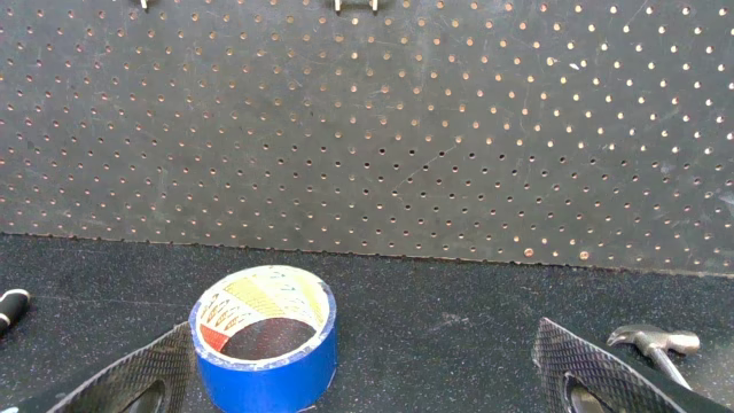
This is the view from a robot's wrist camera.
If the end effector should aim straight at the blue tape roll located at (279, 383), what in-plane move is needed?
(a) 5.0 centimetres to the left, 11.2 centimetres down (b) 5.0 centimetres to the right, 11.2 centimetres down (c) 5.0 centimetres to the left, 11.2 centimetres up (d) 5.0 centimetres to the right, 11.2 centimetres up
a
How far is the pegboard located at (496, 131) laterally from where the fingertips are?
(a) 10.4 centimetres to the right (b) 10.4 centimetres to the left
a
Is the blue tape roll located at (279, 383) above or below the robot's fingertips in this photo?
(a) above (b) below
b
